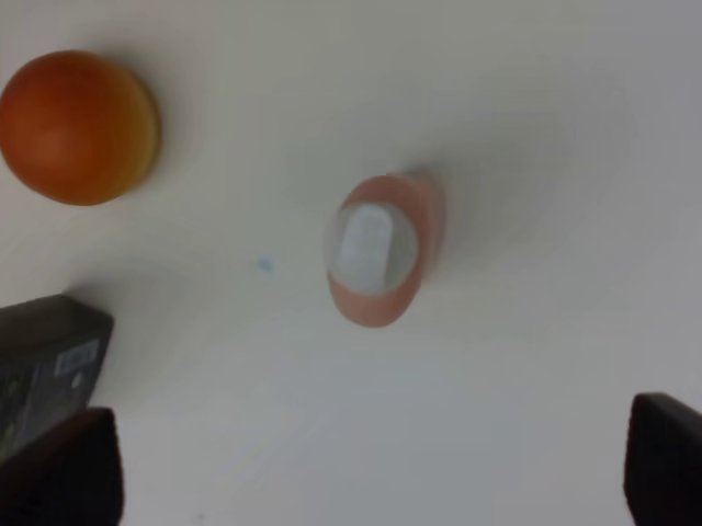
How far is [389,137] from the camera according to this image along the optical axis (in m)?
0.307

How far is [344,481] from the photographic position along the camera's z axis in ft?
1.066

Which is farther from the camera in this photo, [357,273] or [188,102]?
[188,102]

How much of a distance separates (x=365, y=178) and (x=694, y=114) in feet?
0.473

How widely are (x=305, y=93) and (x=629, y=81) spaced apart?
0.143 metres

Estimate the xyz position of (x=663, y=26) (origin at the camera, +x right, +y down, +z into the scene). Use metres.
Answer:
(0.134, -0.103, 0.285)

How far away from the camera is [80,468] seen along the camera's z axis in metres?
0.104

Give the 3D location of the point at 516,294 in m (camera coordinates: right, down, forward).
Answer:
(0.076, 0.012, 0.303)

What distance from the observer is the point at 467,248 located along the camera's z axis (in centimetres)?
30.5

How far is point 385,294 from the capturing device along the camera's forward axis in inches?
8.26

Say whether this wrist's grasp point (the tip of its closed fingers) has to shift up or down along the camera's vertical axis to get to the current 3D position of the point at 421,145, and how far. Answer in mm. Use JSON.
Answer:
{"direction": "up", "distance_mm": 87}

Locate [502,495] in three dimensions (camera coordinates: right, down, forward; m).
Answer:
(0.072, 0.107, 0.313)

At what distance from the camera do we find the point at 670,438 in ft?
0.338

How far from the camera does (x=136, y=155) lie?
0.967ft

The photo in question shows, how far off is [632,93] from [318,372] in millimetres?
190

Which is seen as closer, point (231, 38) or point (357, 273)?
point (357, 273)

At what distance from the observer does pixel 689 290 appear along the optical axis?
29.1cm

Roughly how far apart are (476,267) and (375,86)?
9.6 cm

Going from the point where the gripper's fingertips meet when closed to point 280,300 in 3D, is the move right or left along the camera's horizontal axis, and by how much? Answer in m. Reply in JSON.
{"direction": "left", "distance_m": 0.038}

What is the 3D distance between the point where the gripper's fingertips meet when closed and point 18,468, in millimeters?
57

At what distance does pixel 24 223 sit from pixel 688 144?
1.040 feet

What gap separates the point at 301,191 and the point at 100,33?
0.126 m

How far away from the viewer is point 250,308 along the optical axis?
32.5 centimetres

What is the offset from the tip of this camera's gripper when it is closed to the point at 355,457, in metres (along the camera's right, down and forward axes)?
(-0.001, 0.062, 0.203)
